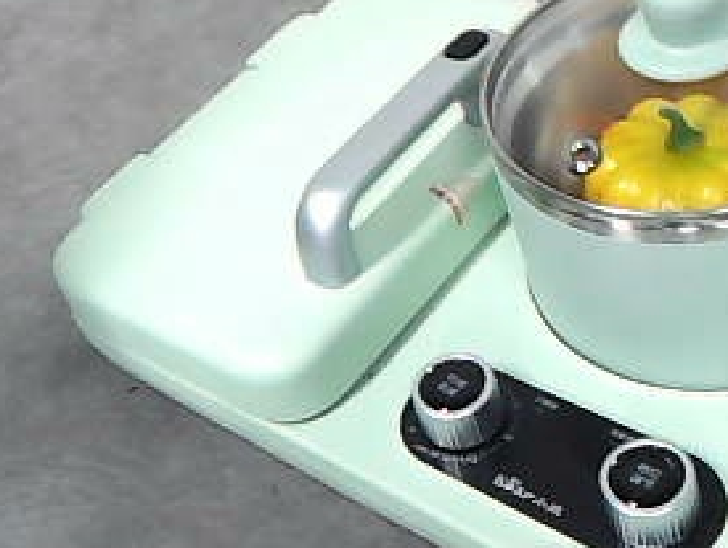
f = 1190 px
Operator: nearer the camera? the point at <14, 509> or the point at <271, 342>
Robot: the point at <271, 342>
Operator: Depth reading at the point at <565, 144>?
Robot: about 475 millimeters
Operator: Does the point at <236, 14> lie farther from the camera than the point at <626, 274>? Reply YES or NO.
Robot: YES
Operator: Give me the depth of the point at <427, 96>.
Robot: about 499 millimeters
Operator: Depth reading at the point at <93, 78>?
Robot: about 827 millimeters
